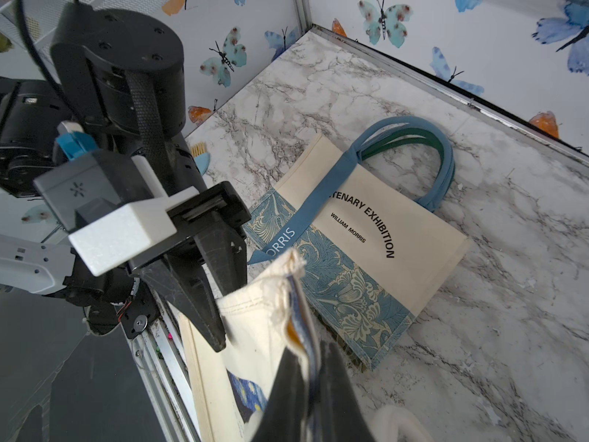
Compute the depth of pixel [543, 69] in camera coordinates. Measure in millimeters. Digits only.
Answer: 398
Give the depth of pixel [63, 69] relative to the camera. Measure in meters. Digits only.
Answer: 0.142
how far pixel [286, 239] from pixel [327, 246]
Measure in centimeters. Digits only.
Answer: 8.1
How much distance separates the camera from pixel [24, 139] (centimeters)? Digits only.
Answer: 16.7
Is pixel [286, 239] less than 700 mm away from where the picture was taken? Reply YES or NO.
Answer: YES
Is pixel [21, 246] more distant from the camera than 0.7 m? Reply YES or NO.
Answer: NO
